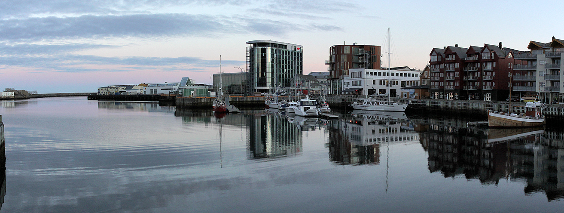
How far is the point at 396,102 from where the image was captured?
224ft

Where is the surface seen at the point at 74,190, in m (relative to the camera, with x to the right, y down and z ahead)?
(-8.83, 3.56, 16.27)

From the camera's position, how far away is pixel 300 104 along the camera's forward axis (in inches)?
2388

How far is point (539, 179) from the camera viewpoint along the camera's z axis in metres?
18.2

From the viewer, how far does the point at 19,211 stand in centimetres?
1393

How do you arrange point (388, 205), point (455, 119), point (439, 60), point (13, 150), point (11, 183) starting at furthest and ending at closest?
point (439, 60)
point (455, 119)
point (13, 150)
point (11, 183)
point (388, 205)

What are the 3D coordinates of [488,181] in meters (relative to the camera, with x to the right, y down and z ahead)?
(9.55, 3.48, 17.73)

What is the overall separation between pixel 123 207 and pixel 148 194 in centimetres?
146

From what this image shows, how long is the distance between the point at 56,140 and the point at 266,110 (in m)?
46.4

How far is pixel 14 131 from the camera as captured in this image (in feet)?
125

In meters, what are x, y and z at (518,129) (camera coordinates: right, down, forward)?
(23.08, 2.27, 37.41)

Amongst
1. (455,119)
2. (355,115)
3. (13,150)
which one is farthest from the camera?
(355,115)

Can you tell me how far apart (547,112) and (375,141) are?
1045 inches

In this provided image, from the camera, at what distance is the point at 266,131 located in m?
38.8

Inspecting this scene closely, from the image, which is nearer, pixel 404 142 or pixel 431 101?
pixel 404 142

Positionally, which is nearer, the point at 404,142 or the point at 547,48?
the point at 404,142

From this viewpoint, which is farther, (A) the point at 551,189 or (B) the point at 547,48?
(B) the point at 547,48

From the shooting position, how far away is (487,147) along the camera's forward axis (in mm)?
26953

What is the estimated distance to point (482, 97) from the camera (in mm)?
67188

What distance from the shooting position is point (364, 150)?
87.2 ft

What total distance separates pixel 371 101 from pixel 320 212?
5889 centimetres

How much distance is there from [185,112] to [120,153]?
47395mm

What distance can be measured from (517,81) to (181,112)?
5863cm
